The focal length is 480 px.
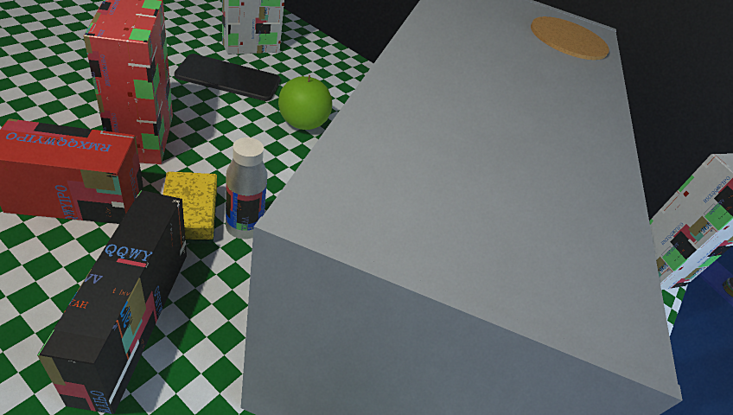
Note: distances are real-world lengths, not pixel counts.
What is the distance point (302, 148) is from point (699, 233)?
0.51 meters

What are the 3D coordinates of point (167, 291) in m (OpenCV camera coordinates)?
(-0.196, 0.083, 0.470)

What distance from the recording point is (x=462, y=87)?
0.41 m

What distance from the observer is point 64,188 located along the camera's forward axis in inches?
19.07

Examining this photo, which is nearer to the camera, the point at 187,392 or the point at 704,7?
the point at 187,392

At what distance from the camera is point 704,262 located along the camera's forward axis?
0.61 meters

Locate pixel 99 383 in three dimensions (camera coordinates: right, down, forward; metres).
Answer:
(-0.197, 0.130, 0.353)

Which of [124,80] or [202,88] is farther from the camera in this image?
[202,88]

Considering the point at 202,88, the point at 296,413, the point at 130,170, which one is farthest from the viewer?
the point at 202,88

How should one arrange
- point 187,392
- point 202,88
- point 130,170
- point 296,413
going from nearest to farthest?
point 296,413 → point 187,392 → point 130,170 → point 202,88

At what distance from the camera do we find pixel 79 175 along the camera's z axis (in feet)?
1.55

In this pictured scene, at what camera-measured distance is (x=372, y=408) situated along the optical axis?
1.120 ft

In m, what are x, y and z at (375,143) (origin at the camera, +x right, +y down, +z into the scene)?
(0.006, -0.043, 0.326)

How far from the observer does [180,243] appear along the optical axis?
18.86 inches

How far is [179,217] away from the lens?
0.46 m

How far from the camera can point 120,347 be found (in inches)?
14.76

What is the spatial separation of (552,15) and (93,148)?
1.777 ft

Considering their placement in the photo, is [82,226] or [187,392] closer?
[187,392]

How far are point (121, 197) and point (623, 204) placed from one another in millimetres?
464

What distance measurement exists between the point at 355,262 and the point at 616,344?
14.3cm

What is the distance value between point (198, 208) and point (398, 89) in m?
0.27

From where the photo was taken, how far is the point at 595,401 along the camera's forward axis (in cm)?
25.6
